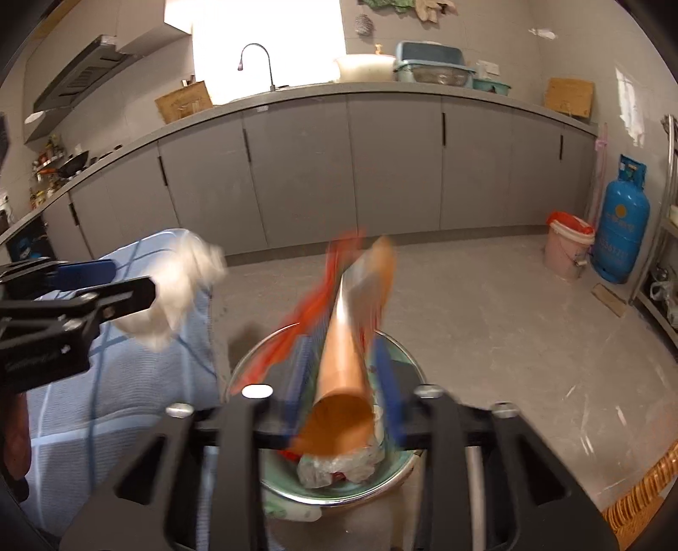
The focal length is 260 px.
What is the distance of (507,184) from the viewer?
1067mm

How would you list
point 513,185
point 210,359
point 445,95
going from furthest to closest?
point 513,185
point 445,95
point 210,359

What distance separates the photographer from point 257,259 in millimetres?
1243

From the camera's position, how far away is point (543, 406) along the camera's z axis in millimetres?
496

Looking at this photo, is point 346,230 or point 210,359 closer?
point 210,359

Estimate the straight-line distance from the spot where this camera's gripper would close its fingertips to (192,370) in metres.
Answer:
0.165

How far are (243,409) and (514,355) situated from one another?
2.806ft

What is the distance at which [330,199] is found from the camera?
43.07 inches

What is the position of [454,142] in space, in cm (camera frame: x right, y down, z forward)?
(50.5, -59.8, 95.5)

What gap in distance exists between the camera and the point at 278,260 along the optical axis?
1260 mm

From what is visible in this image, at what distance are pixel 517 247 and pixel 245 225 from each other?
1.377 m

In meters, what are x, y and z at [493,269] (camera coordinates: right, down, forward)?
(0.692, -0.042, 1.034)

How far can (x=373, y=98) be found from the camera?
847 millimetres

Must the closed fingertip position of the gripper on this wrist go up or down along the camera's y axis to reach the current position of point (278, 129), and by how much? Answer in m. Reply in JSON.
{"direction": "up", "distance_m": 0.629}

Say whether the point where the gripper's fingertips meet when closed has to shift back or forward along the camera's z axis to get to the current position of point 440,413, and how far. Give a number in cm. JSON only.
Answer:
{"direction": "back", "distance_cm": 6.5}

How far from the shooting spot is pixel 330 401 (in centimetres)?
8.7

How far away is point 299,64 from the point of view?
1.142 m

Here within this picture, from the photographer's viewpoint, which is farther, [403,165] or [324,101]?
[403,165]

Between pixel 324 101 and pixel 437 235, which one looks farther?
pixel 437 235

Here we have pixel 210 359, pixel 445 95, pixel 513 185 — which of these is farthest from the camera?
pixel 513 185

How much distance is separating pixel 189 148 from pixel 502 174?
146.1cm

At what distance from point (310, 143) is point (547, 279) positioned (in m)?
1.203

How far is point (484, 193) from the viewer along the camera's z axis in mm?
1099

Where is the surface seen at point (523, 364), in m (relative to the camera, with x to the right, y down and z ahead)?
(0.564, 0.263, 0.628)

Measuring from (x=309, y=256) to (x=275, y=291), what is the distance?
0.913 feet

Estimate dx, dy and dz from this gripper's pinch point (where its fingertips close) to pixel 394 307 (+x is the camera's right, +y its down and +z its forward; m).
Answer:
(0.194, 0.068, 0.790)

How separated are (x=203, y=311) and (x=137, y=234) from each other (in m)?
1.191
